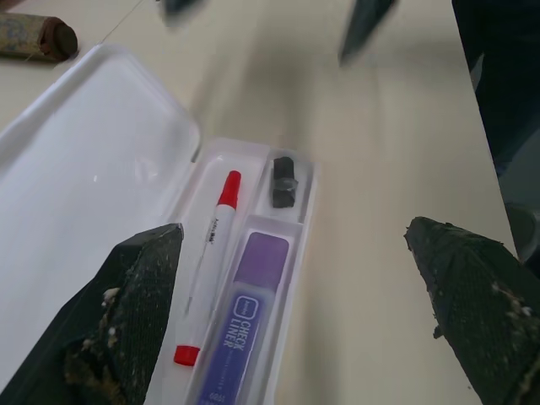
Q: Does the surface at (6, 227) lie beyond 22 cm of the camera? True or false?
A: false
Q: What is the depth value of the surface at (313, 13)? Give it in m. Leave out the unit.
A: 0.398
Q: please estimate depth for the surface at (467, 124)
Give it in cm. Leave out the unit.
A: 28.9
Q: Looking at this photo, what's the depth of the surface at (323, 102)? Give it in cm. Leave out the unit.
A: 29.9
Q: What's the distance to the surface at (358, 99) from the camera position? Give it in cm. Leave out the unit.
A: 30.2
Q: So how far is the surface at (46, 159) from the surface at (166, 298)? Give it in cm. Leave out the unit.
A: 12.8
